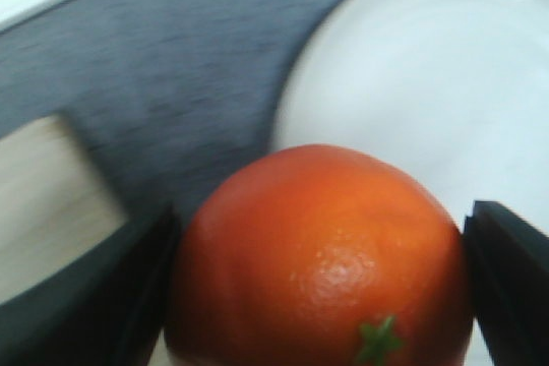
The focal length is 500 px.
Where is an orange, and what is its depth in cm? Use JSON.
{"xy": [319, 275], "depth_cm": 8.6}
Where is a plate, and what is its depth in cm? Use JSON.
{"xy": [478, 70], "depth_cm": 24.6}
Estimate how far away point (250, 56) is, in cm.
22.1
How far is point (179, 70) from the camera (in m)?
0.211
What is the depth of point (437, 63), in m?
0.240
